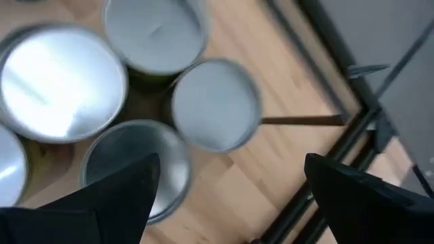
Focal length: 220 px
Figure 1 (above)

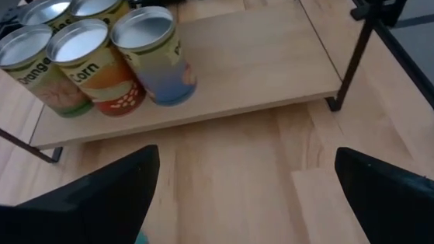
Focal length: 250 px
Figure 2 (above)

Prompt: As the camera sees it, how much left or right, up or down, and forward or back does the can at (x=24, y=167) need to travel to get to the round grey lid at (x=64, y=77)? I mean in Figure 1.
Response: 0.8 in to the right, then 2.1 in up, then 0.1 in forward

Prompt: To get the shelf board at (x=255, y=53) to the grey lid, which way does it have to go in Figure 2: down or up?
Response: up

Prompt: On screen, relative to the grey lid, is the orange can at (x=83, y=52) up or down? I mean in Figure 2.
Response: down

